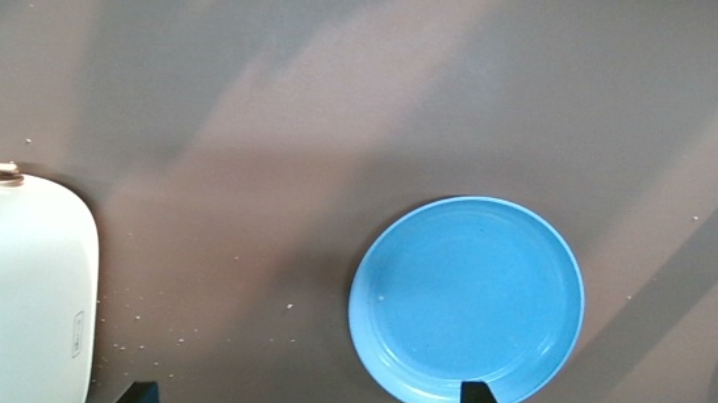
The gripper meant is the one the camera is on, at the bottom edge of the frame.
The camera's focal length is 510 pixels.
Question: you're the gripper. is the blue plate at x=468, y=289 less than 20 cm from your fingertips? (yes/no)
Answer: no

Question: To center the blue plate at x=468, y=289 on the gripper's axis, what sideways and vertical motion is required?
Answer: 120 mm right, 42 mm down

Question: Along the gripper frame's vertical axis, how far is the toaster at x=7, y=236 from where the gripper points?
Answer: 25 mm up

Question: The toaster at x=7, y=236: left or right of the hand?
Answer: left

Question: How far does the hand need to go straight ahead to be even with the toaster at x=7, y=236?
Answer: 158 mm

